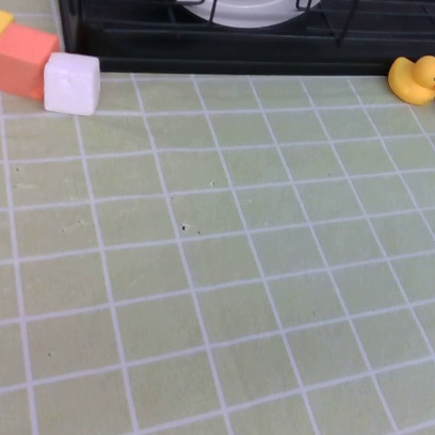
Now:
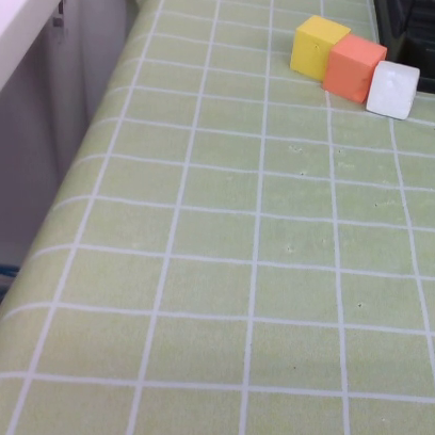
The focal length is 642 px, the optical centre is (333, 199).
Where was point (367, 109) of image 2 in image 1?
[46, 109]
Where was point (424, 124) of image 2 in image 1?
[115, 115]
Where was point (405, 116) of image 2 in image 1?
[91, 111]
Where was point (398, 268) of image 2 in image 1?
[90, 299]
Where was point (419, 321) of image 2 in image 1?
[114, 354]
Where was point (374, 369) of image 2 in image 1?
[68, 422]
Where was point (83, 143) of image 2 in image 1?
out of view
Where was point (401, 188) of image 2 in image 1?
[91, 201]
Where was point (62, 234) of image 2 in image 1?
out of view
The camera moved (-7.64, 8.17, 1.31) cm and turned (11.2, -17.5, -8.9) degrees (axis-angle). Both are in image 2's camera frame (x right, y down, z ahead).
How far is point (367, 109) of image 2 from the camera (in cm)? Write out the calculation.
Same point in image 1: (46, 109)
Lens distortion: small
With the camera's turn undone = (46, 109) rotated by (-11.2, 17.5, 8.9) degrees = (267, 213)
Shift in y = 213 - 109 = 104 px
Pixels from centre = 213 - 199 = 14 px
Depth = (focal length * move down - pixels from centre * move ahead) / shift = (642 * 8.17 - 14 * 1.31) / 104 = (5245.14 - 18.34) / 104 = 5226.8 / 104 = 50.3 cm
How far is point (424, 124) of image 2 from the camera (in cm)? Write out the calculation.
Same point in image 1: (115, 115)
Lens distortion: small
With the camera's turn undone = (115, 115) rotated by (-11.2, 17.5, 8.9) degrees = (325, 227)
Shift in y = 227 - 124 = 103 px
Pixels from centre = 227 - 199 = 28 px
Depth = (focal length * move down - pixels from centre * move ahead) / shift = (642 * 8.17 - 28 * 1.31) / 103 = (5245.14 - 36.68) / 103 = 5208.46 / 103 = 50.6 cm
